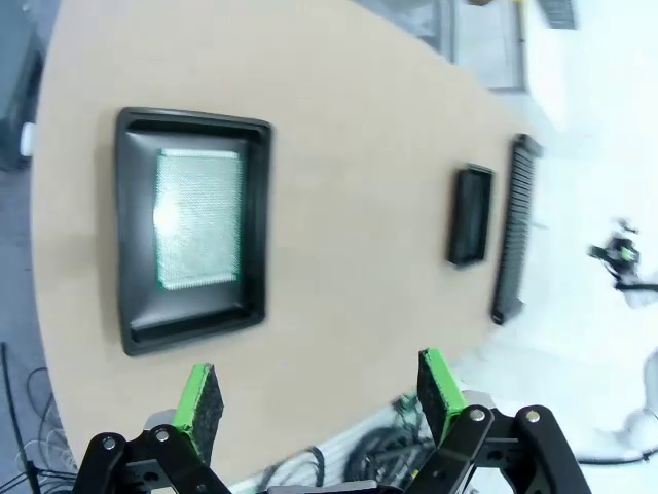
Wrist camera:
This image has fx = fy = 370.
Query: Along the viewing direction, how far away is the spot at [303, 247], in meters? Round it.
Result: It's 0.40 m away.
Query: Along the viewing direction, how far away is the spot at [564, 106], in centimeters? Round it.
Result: Close to 166 cm.
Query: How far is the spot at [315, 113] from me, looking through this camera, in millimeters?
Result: That's 380 mm.
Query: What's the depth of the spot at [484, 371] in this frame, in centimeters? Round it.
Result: The spot at [484, 371] sits about 203 cm away.
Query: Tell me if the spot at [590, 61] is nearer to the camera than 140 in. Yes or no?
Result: Yes.
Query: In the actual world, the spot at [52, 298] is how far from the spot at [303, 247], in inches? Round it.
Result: Somewhere around 10 in.
